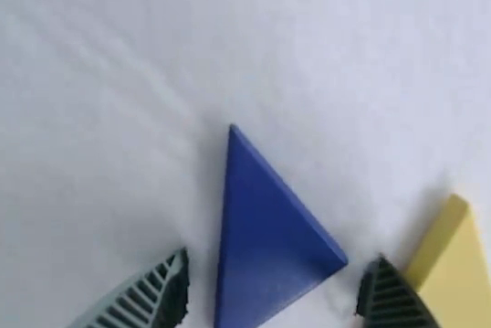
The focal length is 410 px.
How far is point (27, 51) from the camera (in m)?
0.102
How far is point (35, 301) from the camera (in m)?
0.124
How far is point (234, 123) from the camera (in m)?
0.107
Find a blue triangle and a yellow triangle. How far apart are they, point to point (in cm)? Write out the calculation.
Blue triangle: pixel (270, 240), depth: about 11.1 cm
Yellow triangle: pixel (466, 290), depth: about 11.5 cm
Gap in the image plane: about 5.7 cm
Depth gap = 11.5 - 11.1 = 0.4 cm
Distance = sqrt(gap in the image plane^2 + depth gap^2) = sqrt(5.7^2 + 0.4^2) = 5.7 cm
